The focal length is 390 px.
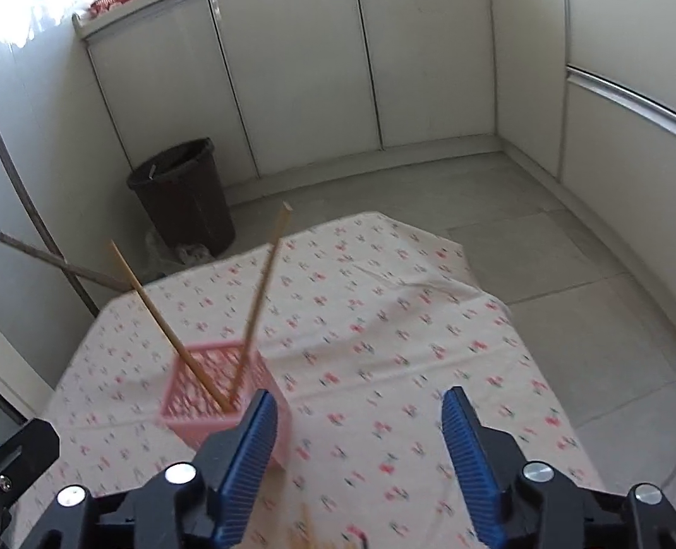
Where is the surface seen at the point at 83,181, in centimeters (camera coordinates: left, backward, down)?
(67.1, -84.6, -25.4)

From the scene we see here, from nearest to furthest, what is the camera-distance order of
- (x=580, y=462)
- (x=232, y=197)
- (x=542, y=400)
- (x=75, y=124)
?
1. (x=580, y=462)
2. (x=542, y=400)
3. (x=75, y=124)
4. (x=232, y=197)

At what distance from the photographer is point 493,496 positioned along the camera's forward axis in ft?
0.216

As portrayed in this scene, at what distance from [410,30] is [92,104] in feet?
3.131

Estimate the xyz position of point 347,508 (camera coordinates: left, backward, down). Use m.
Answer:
(-0.005, -0.270, 0.186)

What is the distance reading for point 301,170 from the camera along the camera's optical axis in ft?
4.065

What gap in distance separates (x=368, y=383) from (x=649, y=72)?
714 mm

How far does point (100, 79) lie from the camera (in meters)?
0.921

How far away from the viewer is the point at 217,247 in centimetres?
105.6

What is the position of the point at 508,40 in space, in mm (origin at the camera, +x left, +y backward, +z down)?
(-484, -912, -700)

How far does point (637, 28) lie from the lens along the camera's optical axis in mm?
437

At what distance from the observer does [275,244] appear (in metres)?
0.252

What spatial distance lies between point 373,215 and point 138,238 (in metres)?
0.847

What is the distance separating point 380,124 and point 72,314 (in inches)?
39.94

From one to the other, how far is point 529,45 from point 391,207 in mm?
623

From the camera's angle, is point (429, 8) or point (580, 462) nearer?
point (580, 462)

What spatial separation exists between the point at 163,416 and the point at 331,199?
101.0 cm

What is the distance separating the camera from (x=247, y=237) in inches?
44.42

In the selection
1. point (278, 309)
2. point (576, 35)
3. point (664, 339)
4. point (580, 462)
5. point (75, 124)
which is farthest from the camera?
point (75, 124)

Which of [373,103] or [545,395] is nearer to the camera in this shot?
[545,395]

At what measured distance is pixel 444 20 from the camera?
3.126ft

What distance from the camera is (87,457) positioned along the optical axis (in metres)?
0.342

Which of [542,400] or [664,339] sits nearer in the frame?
[542,400]
